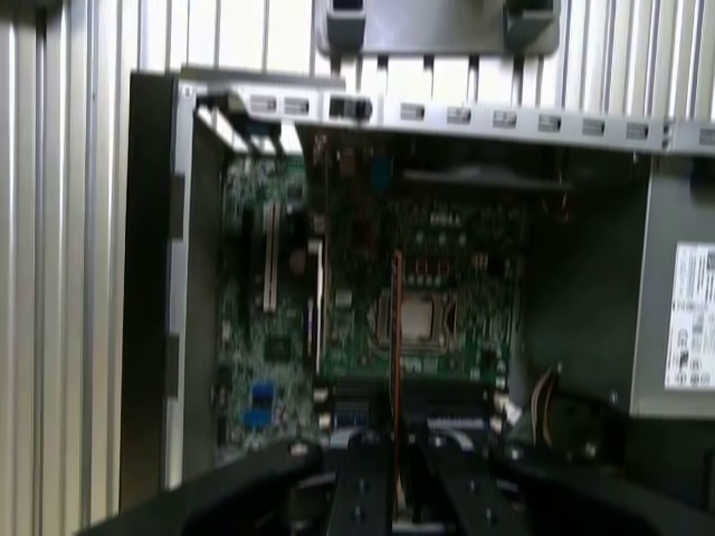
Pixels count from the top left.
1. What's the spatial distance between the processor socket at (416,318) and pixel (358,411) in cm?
9.1 cm
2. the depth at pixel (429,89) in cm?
37.2 cm
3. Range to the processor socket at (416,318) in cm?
36.7 cm
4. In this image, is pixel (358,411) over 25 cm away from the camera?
yes
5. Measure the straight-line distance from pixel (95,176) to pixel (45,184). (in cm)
4.2 cm
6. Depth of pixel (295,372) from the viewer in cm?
37.0 cm
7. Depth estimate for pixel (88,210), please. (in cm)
36.1 cm
